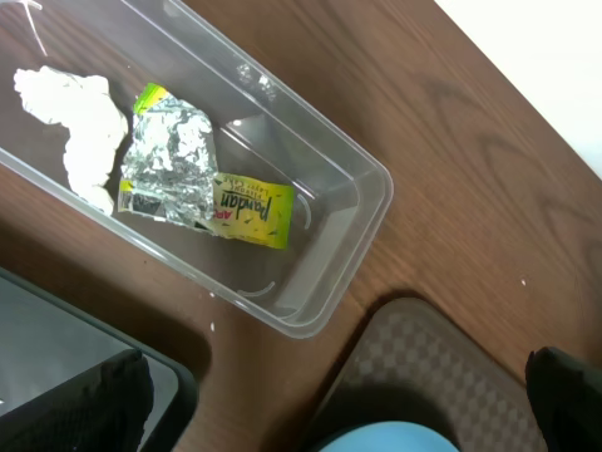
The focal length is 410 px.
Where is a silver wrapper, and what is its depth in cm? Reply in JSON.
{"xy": [171, 158], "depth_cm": 29.7}
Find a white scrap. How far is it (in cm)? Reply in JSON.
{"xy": [64, 98], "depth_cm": 27.1}
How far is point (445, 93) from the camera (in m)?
0.46
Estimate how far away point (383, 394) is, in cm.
36.4
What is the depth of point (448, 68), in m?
0.47
